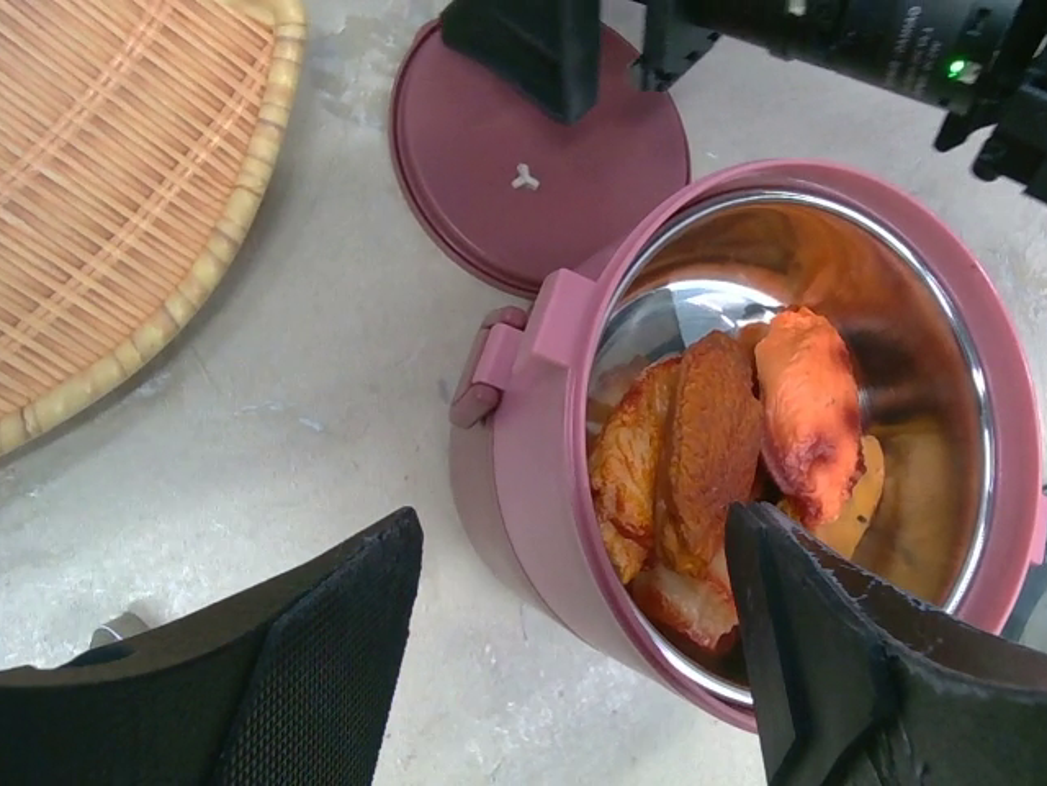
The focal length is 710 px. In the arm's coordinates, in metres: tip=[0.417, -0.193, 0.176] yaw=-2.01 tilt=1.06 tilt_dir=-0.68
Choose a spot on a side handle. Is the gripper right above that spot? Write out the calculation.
Side handle: pixel (561, 320)
Spot straight below the gripper: (586, 510)
Error right in the image ≈ -0.008 m
Error up in the image ≈ 0.040 m
Image right, in the arm's axes = (cos(yaw), sin(yaw)) = (cos(-2.01), sin(-2.01)) = (-0.425, -0.905)
Image up, in the arm's axes = (-sin(yaw), cos(yaw)) = (0.905, -0.425)
Move = error right × image right + error up × image up = -0.008 × (-0.425, -0.905) + 0.040 × (0.905, -0.425) = (0.040, -0.010) m
Goal = tip + move = (0.417, -0.193) + (0.040, -0.010) = (0.457, -0.203) m
Distance to move = √(0.040² + (-0.010)²) = 0.041 m
Lined up (within 0.02 m)? 0.041 ≥ 0.02, so no
